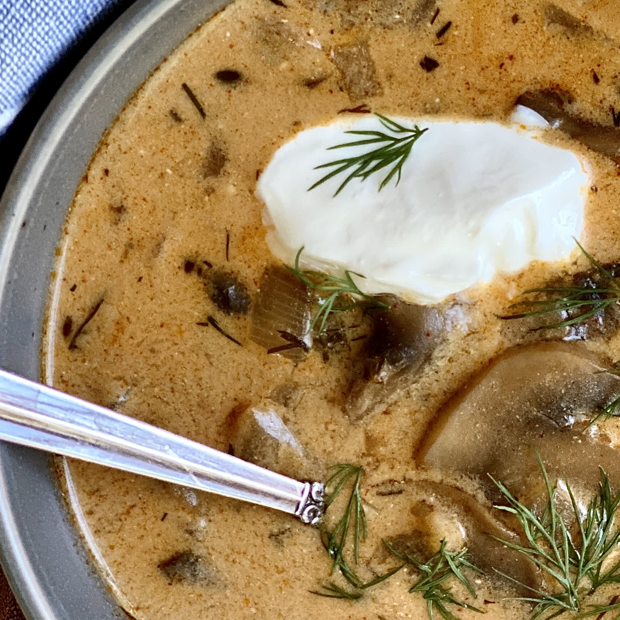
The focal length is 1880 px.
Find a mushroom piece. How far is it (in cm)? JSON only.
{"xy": [534, 427], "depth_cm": 30.4}
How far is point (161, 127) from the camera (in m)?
0.304
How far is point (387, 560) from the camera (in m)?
0.305
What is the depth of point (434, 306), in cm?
30.3
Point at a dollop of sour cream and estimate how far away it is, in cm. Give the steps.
Location: (427, 208)
Edges: (262, 212), (583, 203)
Apparent span = √((583 − 262)² + (212 − 203)²) = 321 px
True span ≈ 5.1 cm
Depth = focal length × true span / apparent span = 1880 × 5.1 / 321 = 29.9 cm
